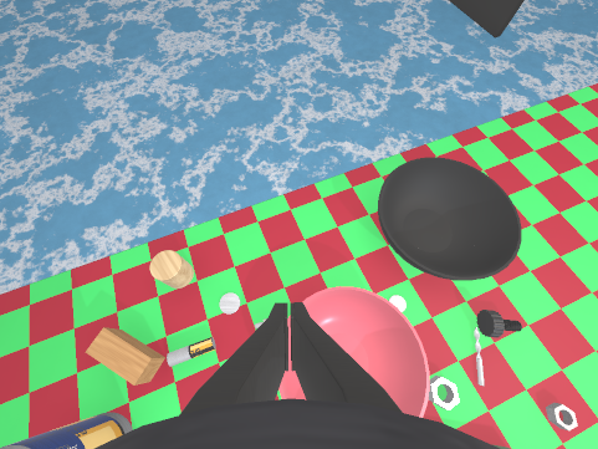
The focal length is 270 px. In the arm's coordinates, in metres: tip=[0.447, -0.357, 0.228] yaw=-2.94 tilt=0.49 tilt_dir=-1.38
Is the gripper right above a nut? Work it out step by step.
Nut: at (450, 393)
Spot straight below the gripper: (289, 340)
Error right in the picture ~ 0.167 m
Error up in the picture ~ -0.052 m
Picture right, in the arm's axes = (cos(yaw), sin(yaw)) = (cos(-2.94), sin(-2.94)) = (-0.980, -0.200)
Picture up, in the arm's axes = (-sin(yaw), cos(yaw)) = (0.200, -0.980)
Move = error right * picture right + error up * picture up = 0.167 * (-0.980, -0.200) + (-0.052) * (0.200, -0.980) = (-0.174, 0.018) m
Goal = tip + move = (0.447, -0.357) + (-0.174, 0.018) = (0.273, -0.339) m
Distance to move = sqrt((-0.174)**2 + 0.018**2) = 0.175 m
Lined up (within 0.02 m)? 0.175 >= 0.02, so no
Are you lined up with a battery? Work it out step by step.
Battery: at (190, 351)
Spot straight below the gripper: (289, 340)
Error right in the picture ~ -0.107 m
Error up in the picture ~ -0.010 m
Picture right, in the arm's axes = (cos(yaw), sin(yaw)) = (cos(-2.94), sin(-2.94)) = (-0.980, -0.200)
Picture up, in the arm's axes = (-sin(yaw), cos(yaw)) = (0.200, -0.980)
Move = error right * picture right + error up * picture up = -0.107 * (-0.980, -0.200) + (-0.010) * (0.200, -0.980) = (0.103, 0.031) m
Goal = tip + move = (0.447, -0.357) + (0.103, 0.031) = (0.550, -0.326) m
Distance to move = sqrt(0.103**2 + 0.031**2) = 0.108 m
Lined up (within 0.02 m)? 0.108 >= 0.02, so no
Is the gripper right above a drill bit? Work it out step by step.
Drill bit: at (479, 358)
Spot straight below the gripper: (289, 340)
Error right in the picture ~ 0.209 m
Error up in the picture ~ -0.021 m
Picture right, in the arm's axes = (cos(yaw), sin(yaw)) = (cos(-2.94), sin(-2.94)) = (-0.980, -0.200)
Picture up, in the arm's axes = (-sin(yaw), cos(yaw)) = (0.200, -0.980)
Move = error right * picture right + error up * picture up = 0.209 * (-0.980, -0.200) + (-0.021) * (0.200, -0.980) = (-0.209, -0.021) m
Goal = tip + move = (0.447, -0.357) + (-0.209, -0.021) = (0.238, -0.378) m
Distance to move = sqrt((-0.209)**2 + (-0.021)**2) = 0.210 m
Lined up (within 0.02 m)? 0.210 >= 0.02, so no
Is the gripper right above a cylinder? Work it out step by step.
Cylinder: at (172, 269)
Spot straight below the gripper: (289, 340)
Error right in the picture ~ -0.129 m
Error up in the picture ~ 0.073 m
Picture right, in the arm's axes = (cos(yaw), sin(yaw)) = (cos(-2.94), sin(-2.94)) = (-0.980, -0.200)
Picture up, in the arm's axes = (-sin(yaw), cos(yaw)) = (0.200, -0.980)
Move = error right * picture right + error up * picture up = -0.129 * (-0.980, -0.200) + 0.073 * (0.200, -0.980) = (0.141, -0.046) m
Goal = tip + move = (0.447, -0.357) + (0.141, -0.046) = (0.588, -0.403) m
Distance to move = sqrt(0.141**2 + (-0.046)**2) = 0.148 m
Lined up (within 0.02 m)? 0.148 >= 0.02, so no
